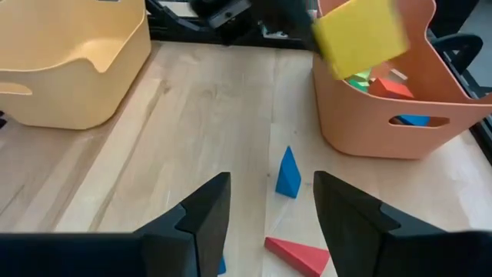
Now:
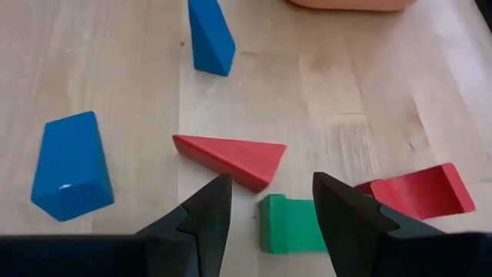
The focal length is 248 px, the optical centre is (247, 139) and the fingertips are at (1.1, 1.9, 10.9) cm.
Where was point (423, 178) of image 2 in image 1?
out of view
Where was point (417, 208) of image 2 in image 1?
out of view
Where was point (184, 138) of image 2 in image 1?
[271, 239]
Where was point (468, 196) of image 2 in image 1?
out of view
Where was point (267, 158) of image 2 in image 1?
[319, 259]
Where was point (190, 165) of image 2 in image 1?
[270, 255]
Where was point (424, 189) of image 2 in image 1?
out of view
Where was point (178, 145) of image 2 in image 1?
[267, 243]
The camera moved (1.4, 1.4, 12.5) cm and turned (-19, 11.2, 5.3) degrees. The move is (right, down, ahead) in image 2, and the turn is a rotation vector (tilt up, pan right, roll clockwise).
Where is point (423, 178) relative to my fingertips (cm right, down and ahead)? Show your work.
Same point in image 1: out of view, so can't triangulate
Depth by eye ≈ 15.7 cm
Right of the camera ≈ 11.3 cm
Down from the camera ≈ 2.5 cm
Offset = (right, down, depth) - fingertips = (11.3, 2.5, 15.7) - (1.1, 1.9, 10.9) = (10.2, 0.6, 4.8) cm
Would closing now pinch that exact spot? no
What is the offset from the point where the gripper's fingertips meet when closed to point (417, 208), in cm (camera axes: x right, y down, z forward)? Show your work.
Same point in image 1: out of view, so can't triangulate
Depth by eye ≈ 15.5 cm
Right of the camera ≈ 10.8 cm
Down from the camera ≈ 4.4 cm
Offset = (right, down, depth) - fingertips = (10.8, 4.4, 15.5) - (1.1, 1.9, 10.9) = (9.7, 2.5, 4.6) cm
Would closing now pinch that exact spot? no
